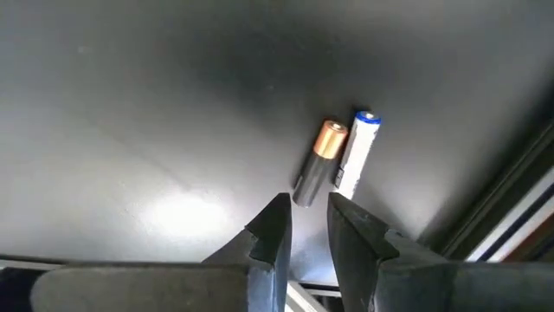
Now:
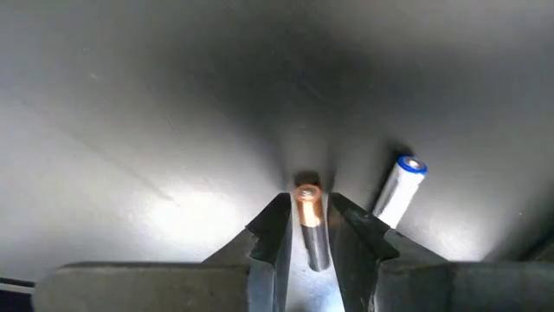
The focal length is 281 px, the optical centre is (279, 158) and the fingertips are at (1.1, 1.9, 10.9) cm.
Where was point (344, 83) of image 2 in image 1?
[313, 52]
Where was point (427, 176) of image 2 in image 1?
[381, 125]
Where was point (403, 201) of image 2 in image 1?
[363, 149]
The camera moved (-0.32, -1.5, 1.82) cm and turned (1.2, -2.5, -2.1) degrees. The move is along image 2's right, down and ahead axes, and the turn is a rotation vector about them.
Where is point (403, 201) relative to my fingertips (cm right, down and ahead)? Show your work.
Same point in image 1: (363, 149)
Lens distortion: small
Without the rotation = (363, 149) rotated by (-1.2, 2.5, 2.1) degrees = (377, 158)
Disparity in y = 158 - 201 = -43 px
Pixels from centre = 158 - 158 = 0 px
Depth = (focal length * move down - pixels from centre * move ahead) / disparity = (281 * (-1.5) - 0 * 1.82) / (-43) = (-421.5 - 0) / (-43) = -421.5 / (-43) = 9.8 cm
Right of the camera = (x - centre x) * depth / focal length = (403 - 279) * 9.8 / 281 = 4.3 cm
Down from the camera = (y - centre y) * depth / focal length = (201 - 158) * 9.8 / 281 = 1.5 cm
From the fingertips = (right, down, depth) - fingertips = (4.3, 1.5, 9.8) - (1.1, 1.9, 10.9) = (3.2, -0.4, -1.1) cm
Between the fingers? maybe
